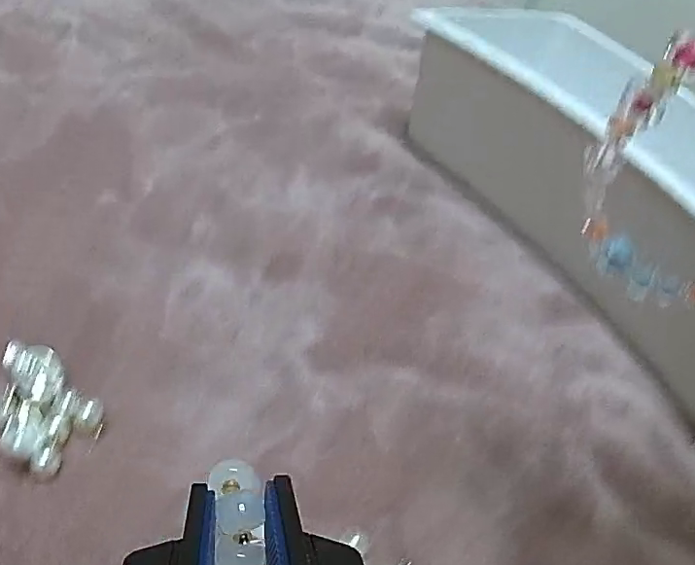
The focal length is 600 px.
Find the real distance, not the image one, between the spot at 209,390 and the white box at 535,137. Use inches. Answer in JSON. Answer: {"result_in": 9}
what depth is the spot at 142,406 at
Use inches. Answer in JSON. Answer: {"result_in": 9}
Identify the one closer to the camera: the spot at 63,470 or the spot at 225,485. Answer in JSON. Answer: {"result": "spot at 225,485"}
